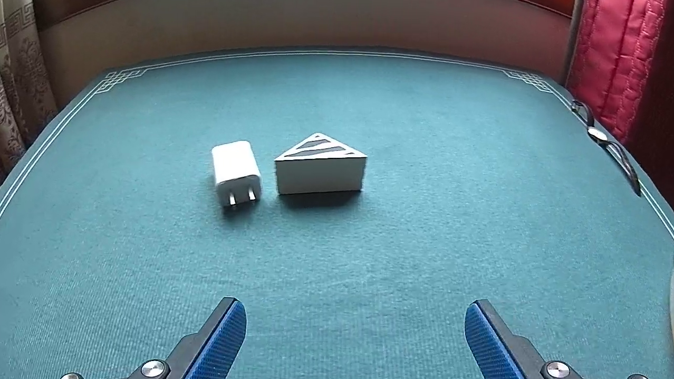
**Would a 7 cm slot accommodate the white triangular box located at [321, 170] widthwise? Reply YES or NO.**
YES.

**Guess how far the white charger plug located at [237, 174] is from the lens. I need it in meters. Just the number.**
0.195

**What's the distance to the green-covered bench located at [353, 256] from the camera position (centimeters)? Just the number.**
18.7

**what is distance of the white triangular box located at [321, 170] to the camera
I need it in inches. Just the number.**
8.1

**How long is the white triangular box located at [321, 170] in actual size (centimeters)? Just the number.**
5.8

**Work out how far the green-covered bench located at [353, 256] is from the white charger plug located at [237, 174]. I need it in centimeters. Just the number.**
8.9

